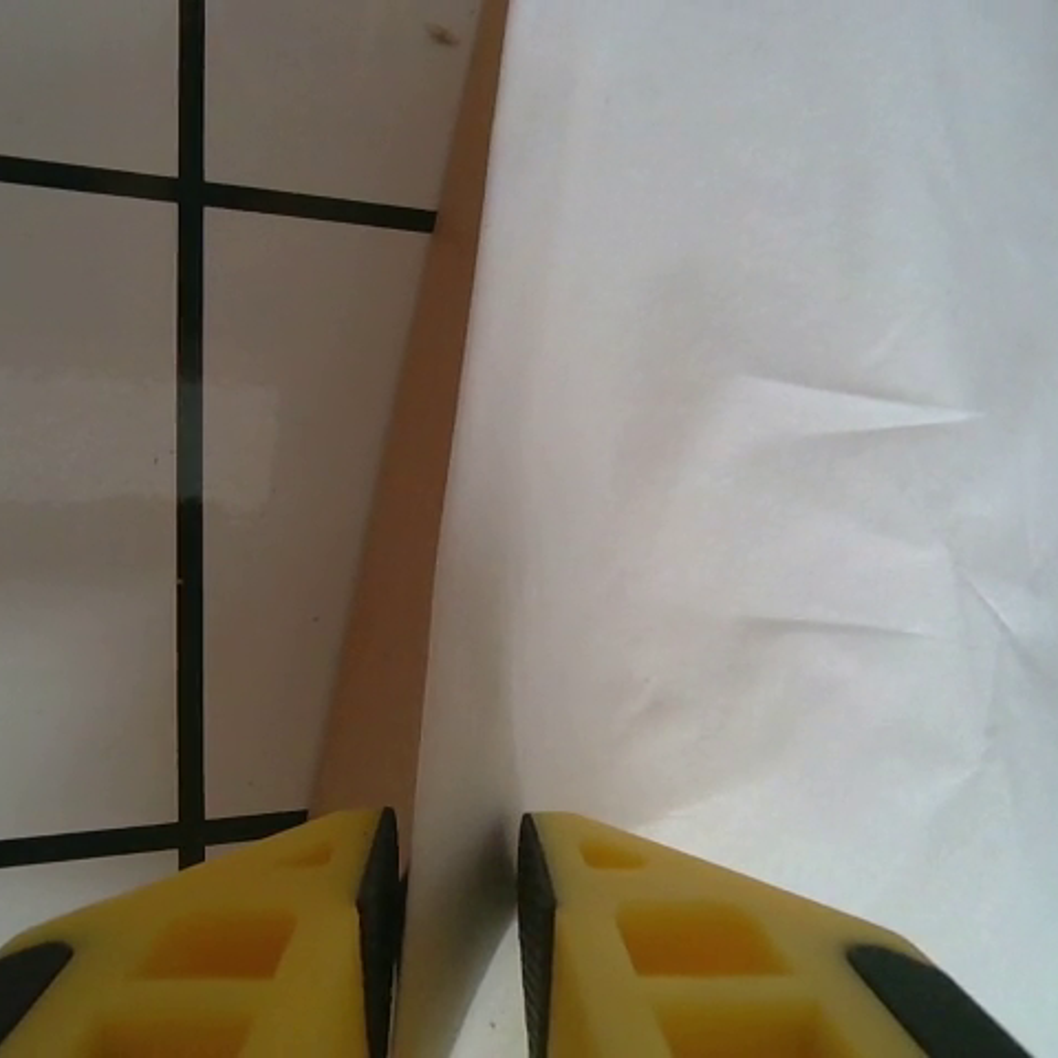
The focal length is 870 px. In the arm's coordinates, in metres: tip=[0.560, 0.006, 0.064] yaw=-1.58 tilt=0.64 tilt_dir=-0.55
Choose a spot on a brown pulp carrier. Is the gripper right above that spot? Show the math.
Brown pulp carrier: at (408, 552)
Spot straight below the gripper: (349, 769)
Error right in the picture ≈ 0.011 m
Error up in the picture ≈ 0.035 m
Picture right, in the arm's axes = (cos(yaw), sin(yaw)) = (cos(-1.58), sin(-1.58)) = (-0.009, -1.000)
Picture up, in the arm's axes = (-sin(yaw), cos(yaw)) = (1.000, -0.009)
Move = error right × picture right + error up × picture up = 0.011 × (-0.009, -1.000) + 0.035 × (1.000, -0.009) = (0.035, -0.011) m
Target = tip + move = (0.560, 0.006) + (0.035, -0.011) = (0.595, -0.005) m
Distance to move = √(0.035² + (-0.011)²) = 0.037 m
Lined up (within 0.02 m)? 0.037 ≥ 0.02, so no
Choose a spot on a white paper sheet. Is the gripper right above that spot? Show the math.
White paper sheet: at (783, 508)
Spot straight below the gripper: (349, 769)
Error right in the picture ≈ 0.090 m
Error up in the picture ≈ 0.045 m
Picture right, in the arm's axes = (cos(yaw), sin(yaw)) = (cos(-1.58), sin(-1.58)) = (-0.009, -1.000)
Picture up, in the arm's axes = (-sin(yaw), cos(yaw)) = (1.000, -0.009)
Move = error right × picture right + error up × picture up = 0.090 × (-0.009, -1.000) + 0.045 × (1.000, -0.009) = (0.044, -0.090) m
Target = tip + move = (0.560, 0.006) + (0.044, -0.090) = (0.604, -0.084) m
Distance to move = √(0.044² + (-0.090)²) = 0.100 m
Lined up (within 0.02 m)? 0.100 ≥ 0.02, so no
